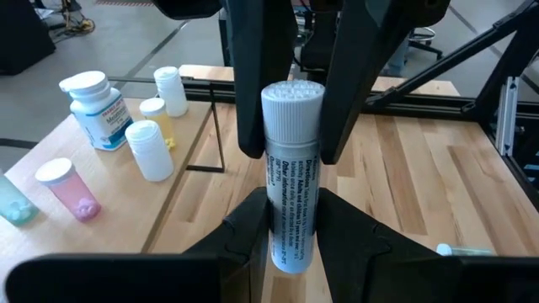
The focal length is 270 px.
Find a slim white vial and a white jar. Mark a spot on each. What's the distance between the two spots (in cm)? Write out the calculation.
Slim white vial: at (290, 97), depth: about 7.6 cm
White jar: at (98, 106), depth: about 29.8 cm
Difference across the image: about 19.9 cm
Depth difference = 29.8 - 7.6 = 22.2 cm
Straight-line distance = sqrt(difference across the image^2 + depth difference^2) = sqrt(19.9^2 + 22.2^2) = 29.8 cm
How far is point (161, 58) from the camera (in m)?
2.700
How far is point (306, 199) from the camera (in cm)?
9.2
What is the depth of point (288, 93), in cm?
7.8
